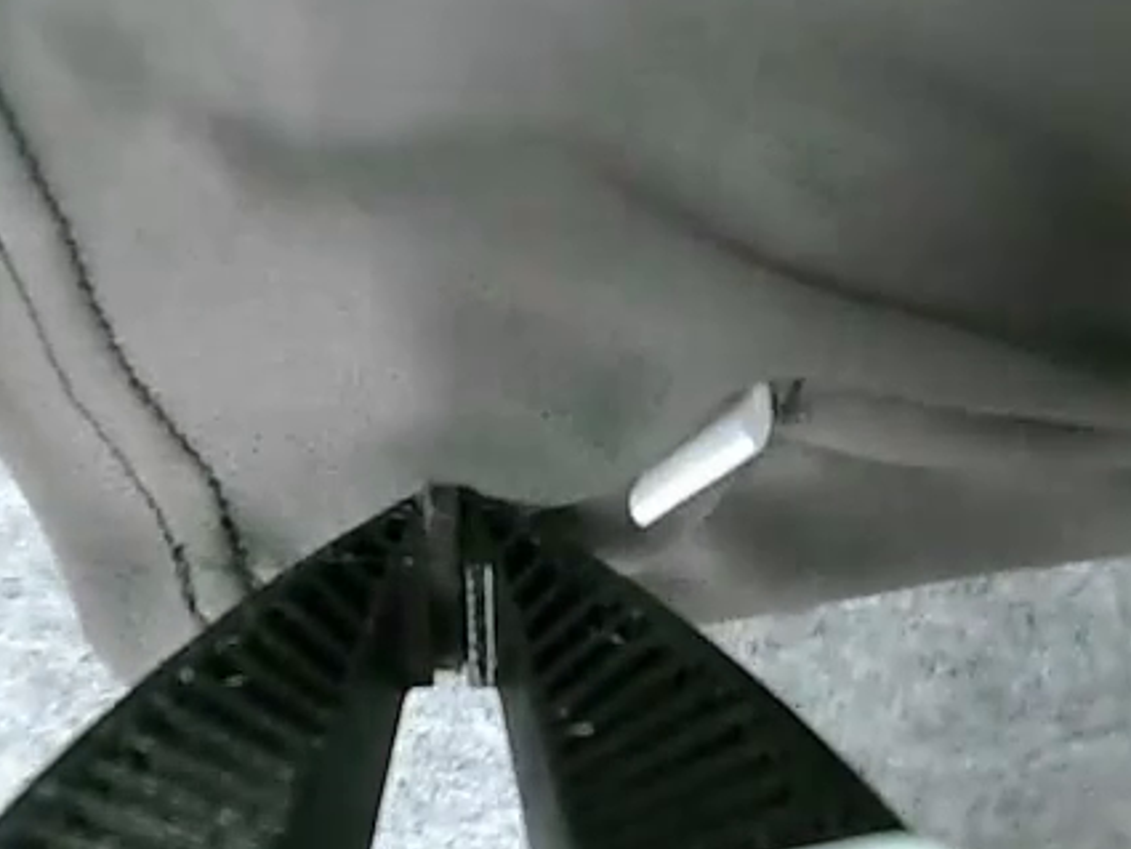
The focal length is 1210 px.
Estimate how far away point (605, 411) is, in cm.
14.4
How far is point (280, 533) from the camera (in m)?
0.15
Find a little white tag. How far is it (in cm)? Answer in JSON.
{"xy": [701, 461], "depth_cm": 14.3}
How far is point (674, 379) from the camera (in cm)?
14.3
